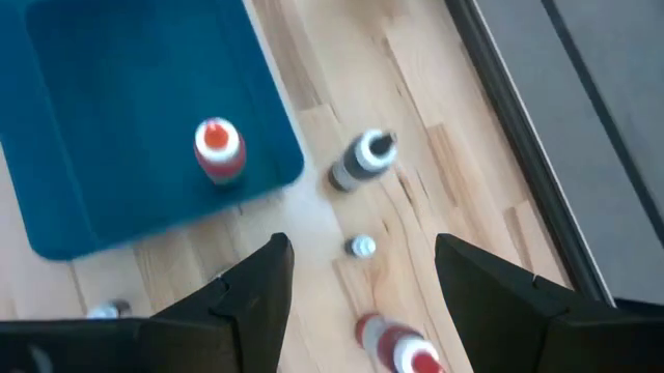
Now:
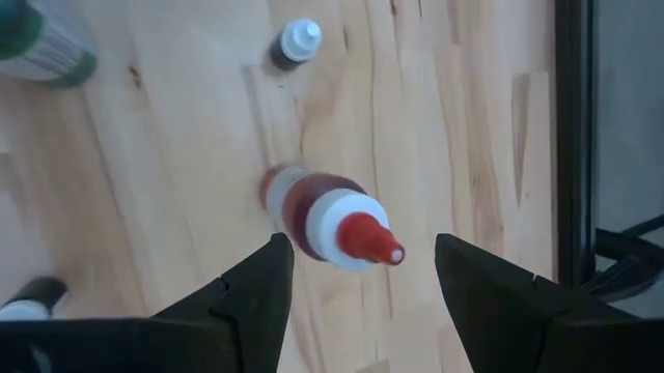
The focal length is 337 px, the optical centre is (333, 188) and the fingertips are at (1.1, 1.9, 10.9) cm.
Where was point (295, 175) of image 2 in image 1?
[379, 328]
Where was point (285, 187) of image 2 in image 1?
[375, 335]
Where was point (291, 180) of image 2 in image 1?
[378, 332]
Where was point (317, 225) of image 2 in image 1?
[401, 360]
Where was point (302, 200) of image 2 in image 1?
[388, 344]
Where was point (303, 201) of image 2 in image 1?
[389, 345]
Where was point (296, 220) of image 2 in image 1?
[387, 357]
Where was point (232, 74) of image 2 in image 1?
[326, 267]
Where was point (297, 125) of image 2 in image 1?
[369, 288]
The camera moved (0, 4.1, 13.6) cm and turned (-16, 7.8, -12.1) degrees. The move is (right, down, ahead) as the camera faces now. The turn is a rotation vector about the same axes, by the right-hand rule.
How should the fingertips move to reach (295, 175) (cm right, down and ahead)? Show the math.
In image 1: (379, 328)
Lens distortion: small
With the camera's turn undone = (379, 328) rotated by (16, -7.8, 12.1) degrees = (313, 228)
Shift in y = 228 − 175 = 53 px
Pixels from centre = 228 − 188 = 40 px
Depth = (focal length × move down − pixels from centre × move ahead) ÷ shift = (337 × 4.1 − 40 × 13.6) ÷ 53 = (1381.7 − 544) ÷ 53 = 837.7 ÷ 53 = 15.8 cm
Right of the camera = (x − centre x) × depth ÷ focal length = (295 − 333) × 15.8 ÷ 337 = -1.8 cm
Down from the camera = (y − centre y) × depth ÷ focal length = (175 − 188) × 15.8 ÷ 337 = -0.6 cm
From the fingertips = (right, down, depth) − fingertips = (-1.8, -0.6, 15.8) − (1.1, 1.9, 10.9) = (-2.9, -2.5, 4.9) cm
Would the fingertips close on that exact spot? no
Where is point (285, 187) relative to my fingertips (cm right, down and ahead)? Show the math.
In image 1: (375, 335)
Lens distortion: too large to triangulate
Estimated depth ≈ 15.7 cm
Right of the camera = (x − centre x) × depth ÷ focal length = (285 − 333) × 15.7 ÷ 337 = -2.2 cm
Down from the camera = (y − centre y) × depth ÷ focal length = (187 − 188) × 15.7 ÷ 337 = 0.0 cm
From the fingertips = (right, down, depth) − fingertips = (-2.2, 0.0, 15.7) − (1.1, 1.9, 10.9) = (-3.3, -1.9, 4.8) cm
Would the fingertips close on that exact spot? no
